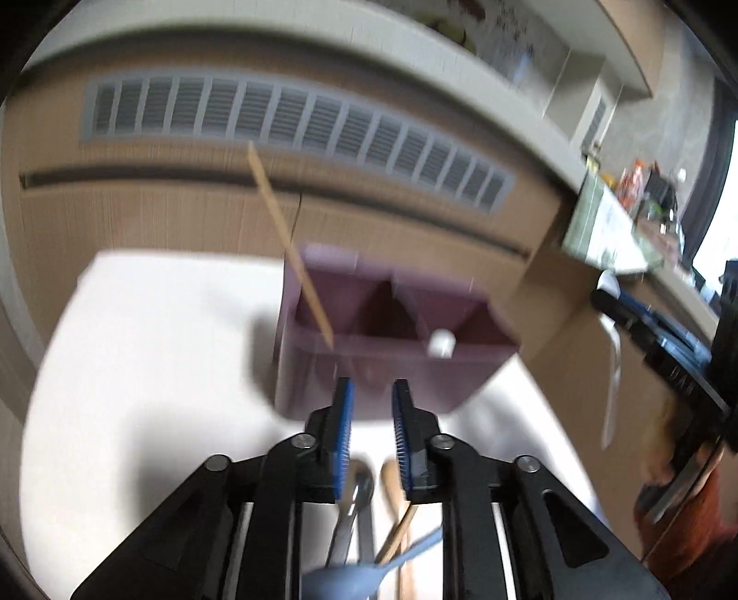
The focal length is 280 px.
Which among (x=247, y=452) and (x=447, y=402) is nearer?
(x=247, y=452)

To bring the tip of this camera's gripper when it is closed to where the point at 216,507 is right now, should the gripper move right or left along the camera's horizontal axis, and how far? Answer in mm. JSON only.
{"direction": "left", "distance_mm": 36}

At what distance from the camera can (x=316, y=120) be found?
244mm

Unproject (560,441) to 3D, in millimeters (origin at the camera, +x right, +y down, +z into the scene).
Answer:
(257, 175, 291)

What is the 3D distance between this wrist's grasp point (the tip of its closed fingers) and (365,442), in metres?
0.115

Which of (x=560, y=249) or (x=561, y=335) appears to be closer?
(x=560, y=249)

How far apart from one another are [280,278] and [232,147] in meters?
0.167

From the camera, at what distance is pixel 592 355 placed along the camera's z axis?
66.0 cm

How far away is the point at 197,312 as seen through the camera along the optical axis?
0.812ft

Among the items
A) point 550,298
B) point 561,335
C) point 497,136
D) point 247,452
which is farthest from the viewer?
point 561,335

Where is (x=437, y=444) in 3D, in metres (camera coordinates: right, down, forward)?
(0.019, 0.039, 0.075)

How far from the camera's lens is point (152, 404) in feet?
0.539

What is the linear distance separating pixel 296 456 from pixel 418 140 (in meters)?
0.338

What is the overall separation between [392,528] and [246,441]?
0.128m

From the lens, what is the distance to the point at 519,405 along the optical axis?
0.318m

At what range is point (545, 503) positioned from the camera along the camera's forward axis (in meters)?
0.046

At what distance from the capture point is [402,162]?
1.003 feet

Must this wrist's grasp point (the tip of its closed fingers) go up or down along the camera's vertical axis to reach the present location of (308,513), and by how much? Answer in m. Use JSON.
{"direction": "down", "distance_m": 0.105}

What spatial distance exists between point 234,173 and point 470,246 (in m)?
0.359

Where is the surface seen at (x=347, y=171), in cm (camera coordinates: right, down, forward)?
(-2.6, -16.0, 29.7)

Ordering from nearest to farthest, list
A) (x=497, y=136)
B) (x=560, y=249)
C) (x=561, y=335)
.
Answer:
1. (x=497, y=136)
2. (x=560, y=249)
3. (x=561, y=335)

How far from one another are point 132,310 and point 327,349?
228 mm

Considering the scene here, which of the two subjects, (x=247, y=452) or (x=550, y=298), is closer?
(x=247, y=452)

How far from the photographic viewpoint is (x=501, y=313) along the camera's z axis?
59.4cm

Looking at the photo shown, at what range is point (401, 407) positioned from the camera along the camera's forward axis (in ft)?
0.311

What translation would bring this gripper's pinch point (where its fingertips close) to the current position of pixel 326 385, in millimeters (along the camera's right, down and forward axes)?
(-26, 9, 34)

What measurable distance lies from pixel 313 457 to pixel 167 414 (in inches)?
6.68
